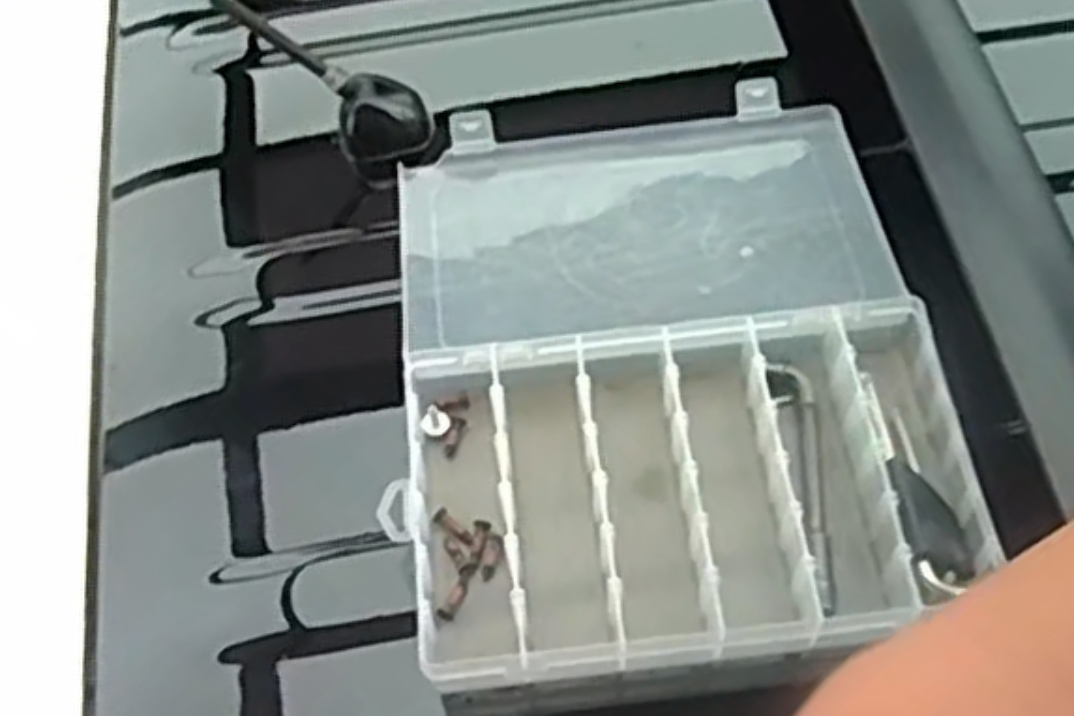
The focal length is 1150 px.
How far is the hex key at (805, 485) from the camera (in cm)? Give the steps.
Edges: (772, 364), (834, 614)
Real size ~ 13.3 cm
Size in the image = sqrt((834 - 772)**2 + (614 - 364)**2) = 258 px
Depth = focal length * real size / size in the image = 1150 * 13.3 / 258 = 59.3 cm
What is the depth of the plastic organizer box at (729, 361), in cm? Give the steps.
Edges: (749, 79), (745, 683)
Real size ~ 33.2 cm
Size in the image = sqrt((749 - 745)**2 + (683 - 79)**2) = 604 px
Depth = focal length * real size / size in the image = 1150 * 33.2 / 604 = 63.2 cm
